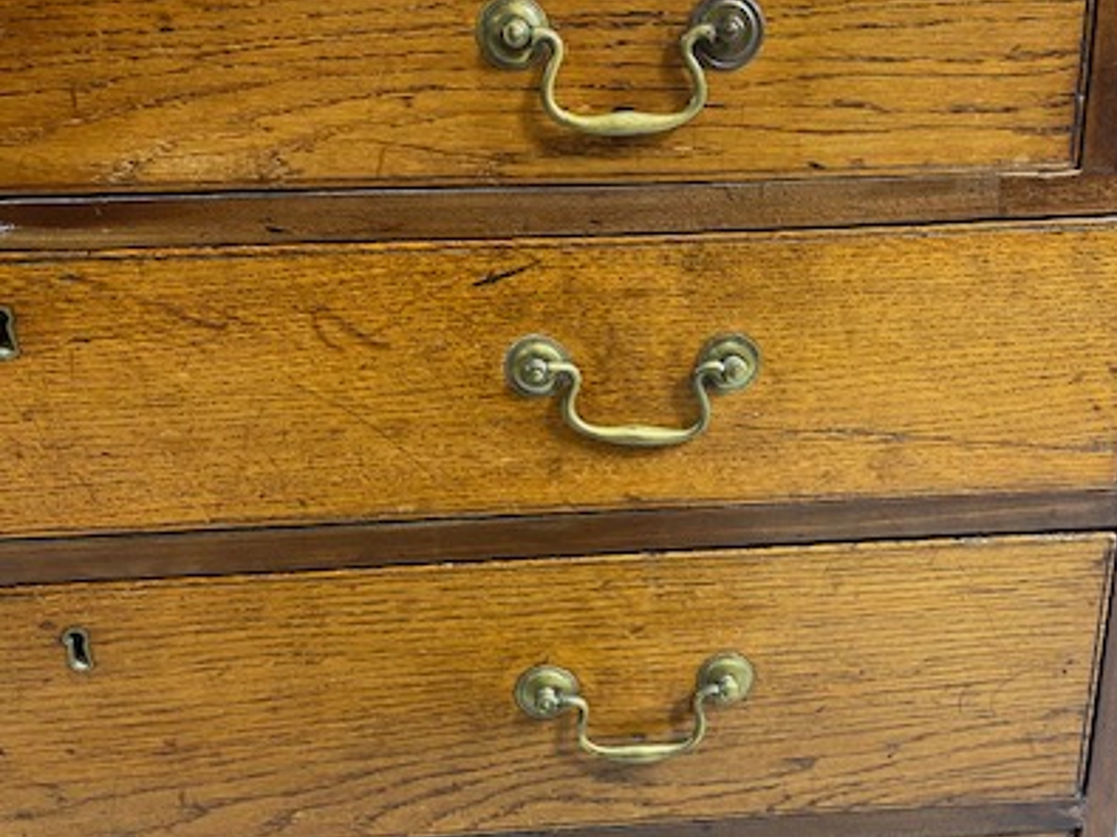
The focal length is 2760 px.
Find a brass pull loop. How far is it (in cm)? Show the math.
Pixel: (697, 49)
Endpoints: (487, 57), (756, 52)
Size in pixels = √((756 - 487)² + (57 - 52)²) = 269 px
Physical size ≈ 12.4 cm
Distance = focal length × physical size / size in pixels = 2760 × 12.4 / 269 = 127.2 cm
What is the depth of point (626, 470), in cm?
137.6
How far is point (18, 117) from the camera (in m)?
1.269
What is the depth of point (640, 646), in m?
1.425
